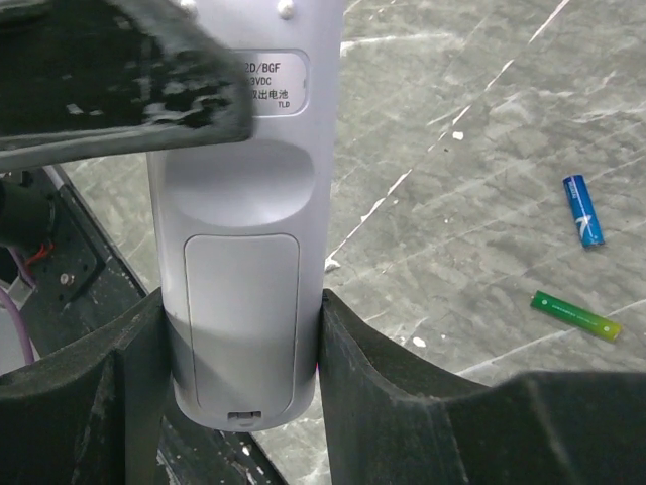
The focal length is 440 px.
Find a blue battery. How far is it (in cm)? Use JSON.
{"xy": [587, 224], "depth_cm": 24.8}
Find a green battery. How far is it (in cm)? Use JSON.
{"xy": [551, 305], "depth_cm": 24.8}
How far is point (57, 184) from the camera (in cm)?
47.1
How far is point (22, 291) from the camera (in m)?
0.455
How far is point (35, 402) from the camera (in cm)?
5.4
